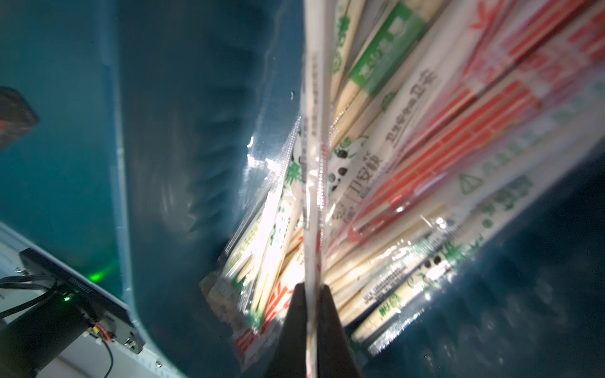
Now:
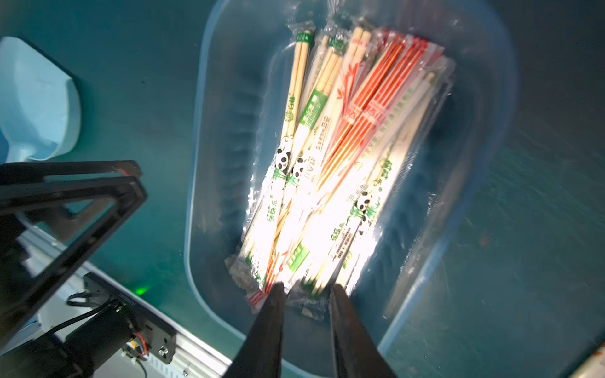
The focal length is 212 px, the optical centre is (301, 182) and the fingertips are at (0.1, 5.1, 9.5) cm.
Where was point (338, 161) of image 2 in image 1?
[424, 168]
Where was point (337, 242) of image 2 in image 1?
[378, 281]
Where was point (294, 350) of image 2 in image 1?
out of view
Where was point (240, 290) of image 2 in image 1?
[223, 325]
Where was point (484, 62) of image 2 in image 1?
out of view
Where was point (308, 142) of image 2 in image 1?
[362, 121]
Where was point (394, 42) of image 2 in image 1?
out of view
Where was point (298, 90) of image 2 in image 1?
[359, 3]
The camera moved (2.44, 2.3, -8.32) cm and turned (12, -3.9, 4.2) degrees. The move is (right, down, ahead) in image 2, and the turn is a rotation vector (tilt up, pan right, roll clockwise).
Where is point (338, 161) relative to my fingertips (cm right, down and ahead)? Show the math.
In image 1: (424, 168)
Lens distortion: small
Without the rotation = (424, 168) rotated by (-12, 3.9, -4.2) degrees = (445, 203)
Parallax in x = 445 - 338 = 107 px
Pixels from centre = 445 - 301 = 144 px
Depth = (focal length × move right - pixels from centre × move ahead) / parallax = (212 × 2.44 - 144 × (-8.32)) / 107 = (517.28 - (-1198.08)) / 107 = 1715.36 / 107 = 16.0 cm
Right of the camera = (x - centre x) × depth / focal length = (338 - 301) × 16.0 / 212 = 2.8 cm
Down from the camera = (y - centre y) × depth / focal length = (161 - 182) × 16.0 / 212 = -1.6 cm
From the fingertips = (right, down, depth) - fingertips = (2.8, -1.6, 16.0) - (0.1, 5.1, 9.5) = (2.7, -6.7, 6.5) cm
Between the fingers? no
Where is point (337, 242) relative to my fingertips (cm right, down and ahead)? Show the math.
In image 1: (378, 281)
Lens distortion: small
Without the rotation = (378, 281) rotated by (-12, 3.9, -4.2) degrees = (417, 338)
Parallax in y = 338 - 242 = 96 px
Pixels from centre = 338 - 182 = 156 px
Depth = (focal length × move down - pixels from centre × move ahead) / parallax = (212 × 2.3 - 156 × (-8.32)) / 96 = (487.6 - (-1297.92)) / 96 = 1785.52 / 96 = 18.6 cm
Right of the camera ≈ 3.1 cm
Down from the camera ≈ 4.9 cm
From the fingertips = (right, down, depth) - fingertips = (3.1, 4.9, 18.6) - (0.1, 5.1, 9.5) = (3.0, -0.2, 9.1) cm
Between the fingers? no
